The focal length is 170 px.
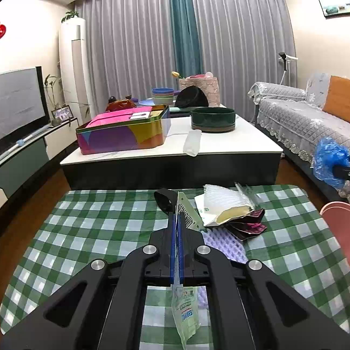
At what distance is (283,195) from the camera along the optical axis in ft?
1.144

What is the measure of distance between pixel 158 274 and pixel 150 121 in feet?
1.145

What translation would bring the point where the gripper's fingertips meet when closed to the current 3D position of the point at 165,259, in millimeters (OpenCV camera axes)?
(-6, 7, -55)

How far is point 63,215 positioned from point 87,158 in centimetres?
16.6

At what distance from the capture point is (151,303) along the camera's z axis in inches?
7.28

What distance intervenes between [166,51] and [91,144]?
6.403ft

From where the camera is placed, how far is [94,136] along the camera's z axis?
0.390m

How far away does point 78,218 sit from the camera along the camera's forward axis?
34.8 cm

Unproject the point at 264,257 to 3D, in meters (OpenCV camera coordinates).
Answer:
(0.153, 0.141, 0.226)

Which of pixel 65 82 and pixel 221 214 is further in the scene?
pixel 65 82

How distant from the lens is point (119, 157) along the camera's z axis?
14.81 inches

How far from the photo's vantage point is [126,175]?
401 millimetres

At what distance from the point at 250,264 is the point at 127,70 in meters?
2.351

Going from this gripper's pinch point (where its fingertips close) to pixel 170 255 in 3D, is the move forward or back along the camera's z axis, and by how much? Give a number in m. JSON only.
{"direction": "back", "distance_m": 0.052}

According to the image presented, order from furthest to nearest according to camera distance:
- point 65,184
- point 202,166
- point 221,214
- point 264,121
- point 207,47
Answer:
point 207,47 > point 264,121 > point 65,184 > point 202,166 > point 221,214

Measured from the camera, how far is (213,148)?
1.201 feet

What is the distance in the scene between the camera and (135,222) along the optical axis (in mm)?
331

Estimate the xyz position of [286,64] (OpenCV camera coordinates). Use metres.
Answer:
(1.452, -1.454, 1.420)

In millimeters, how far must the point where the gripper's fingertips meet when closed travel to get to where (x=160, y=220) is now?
214

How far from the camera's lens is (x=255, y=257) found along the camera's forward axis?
231 millimetres

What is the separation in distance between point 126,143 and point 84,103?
1.743m

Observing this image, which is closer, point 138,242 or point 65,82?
point 138,242

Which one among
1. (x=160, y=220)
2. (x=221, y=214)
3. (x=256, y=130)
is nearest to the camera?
(x=221, y=214)

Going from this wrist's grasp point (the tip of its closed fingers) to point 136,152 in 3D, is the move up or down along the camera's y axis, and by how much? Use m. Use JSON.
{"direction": "up", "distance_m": 0.089}

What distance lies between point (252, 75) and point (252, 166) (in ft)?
6.869

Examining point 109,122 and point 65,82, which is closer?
point 109,122

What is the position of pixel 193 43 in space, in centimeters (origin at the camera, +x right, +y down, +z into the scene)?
(23.4, -165.2, 157.9)
